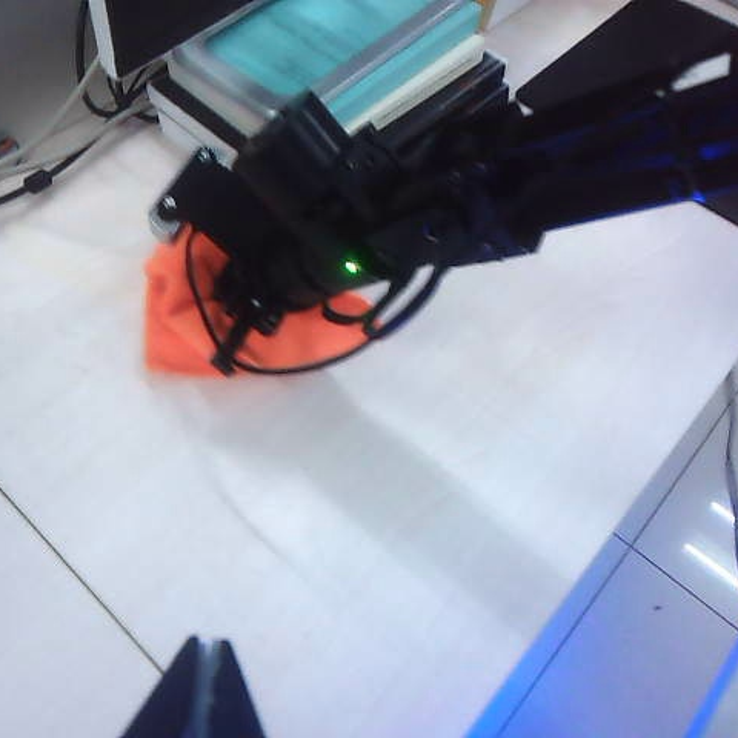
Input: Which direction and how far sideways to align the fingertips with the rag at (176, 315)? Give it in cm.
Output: left: 6.7cm
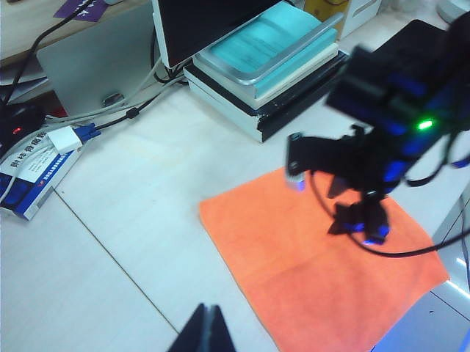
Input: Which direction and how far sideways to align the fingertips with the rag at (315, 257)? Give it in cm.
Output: right: 11.8cm
